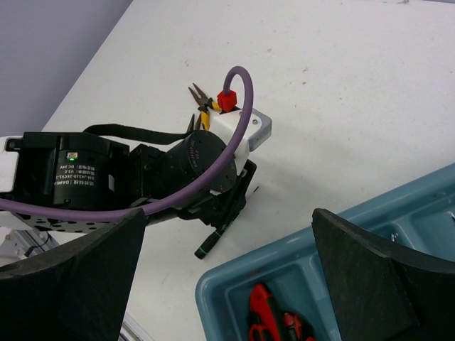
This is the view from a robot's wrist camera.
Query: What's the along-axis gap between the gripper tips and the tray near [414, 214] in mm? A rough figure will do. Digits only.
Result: 92
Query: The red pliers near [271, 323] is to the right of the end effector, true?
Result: Yes
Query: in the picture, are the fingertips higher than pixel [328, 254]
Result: Yes
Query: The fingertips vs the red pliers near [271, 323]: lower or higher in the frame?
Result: Higher
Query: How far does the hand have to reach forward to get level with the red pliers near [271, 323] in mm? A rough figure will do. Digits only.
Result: 6
